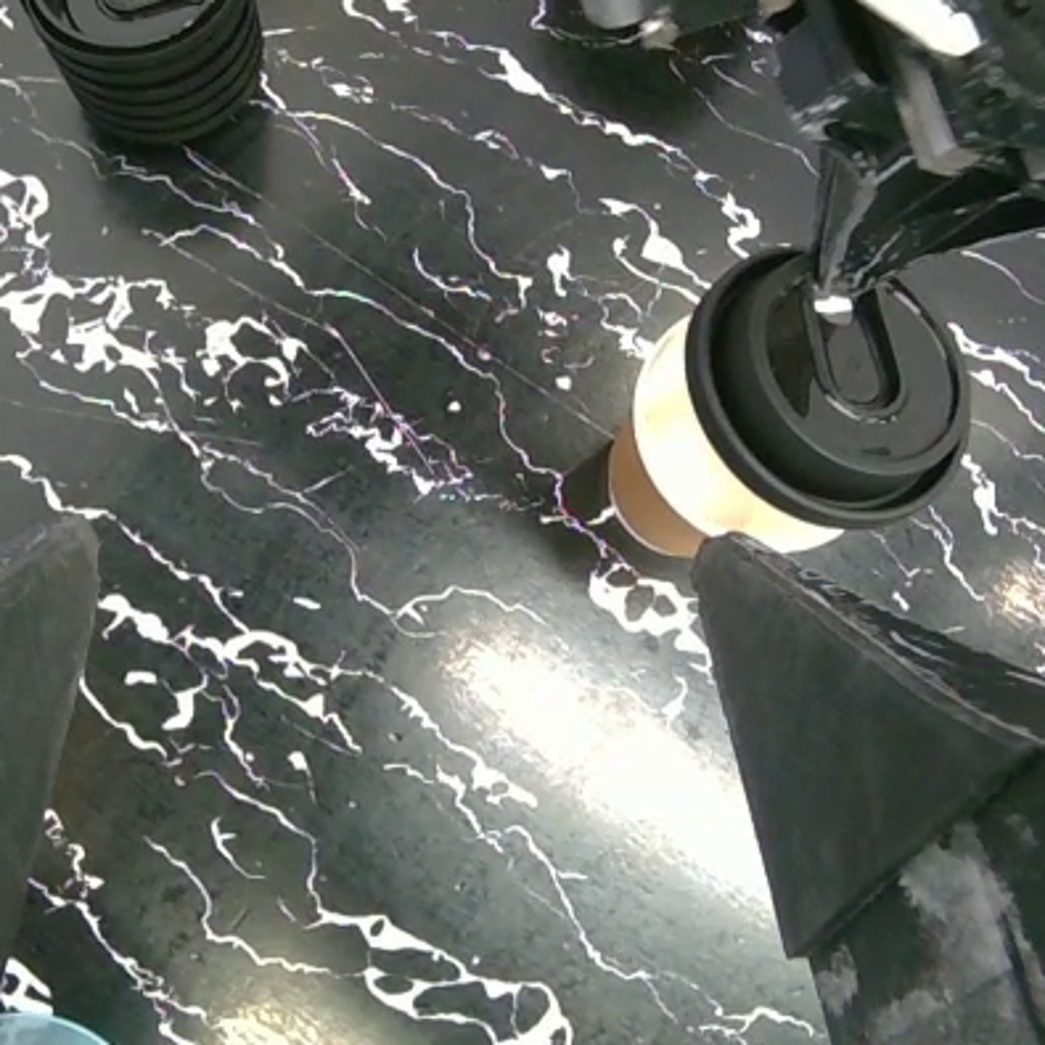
> Would the lid @ (839, 424) make it through a 50 mm-wide passage?
no
> What is the distance between the camera and the lid @ (839, 424), in millimetres? Leave out the unit.
287
